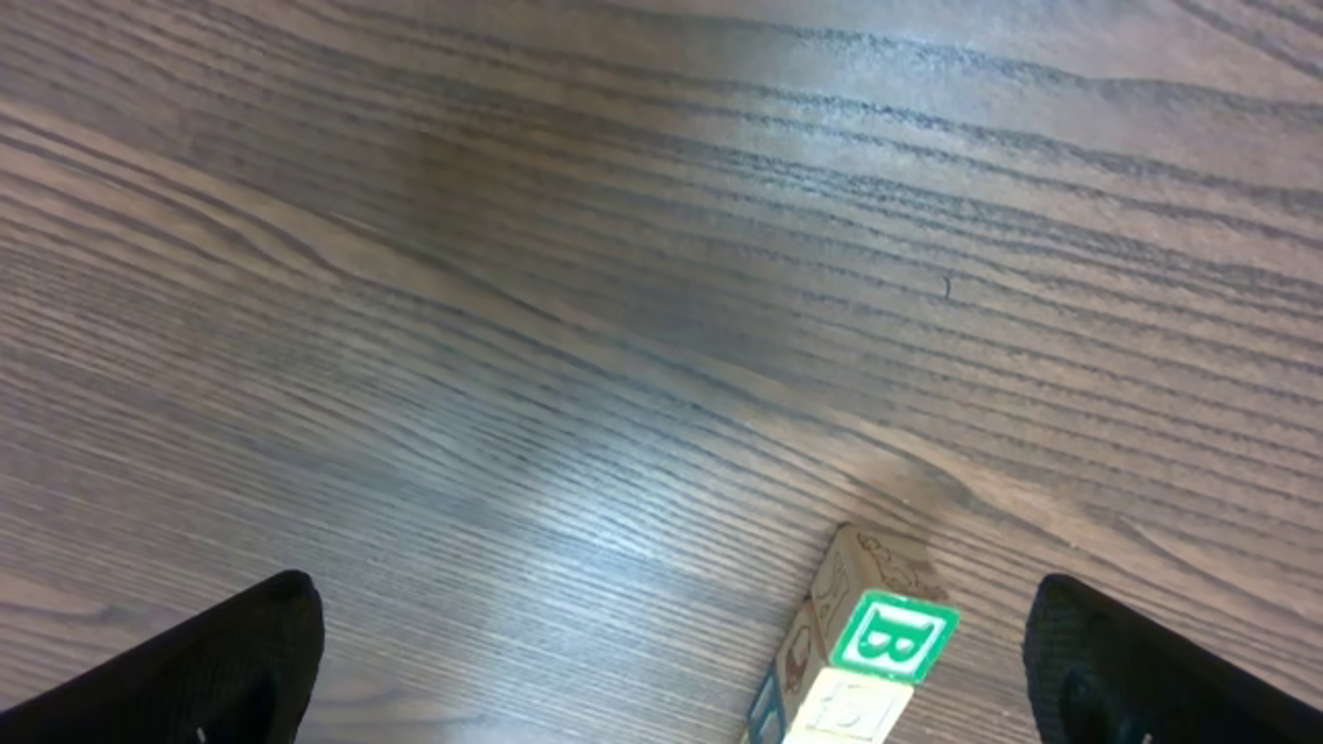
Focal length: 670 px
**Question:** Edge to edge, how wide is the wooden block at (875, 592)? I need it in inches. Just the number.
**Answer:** 1.7

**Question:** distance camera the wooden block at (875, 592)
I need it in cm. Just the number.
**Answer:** 18.4

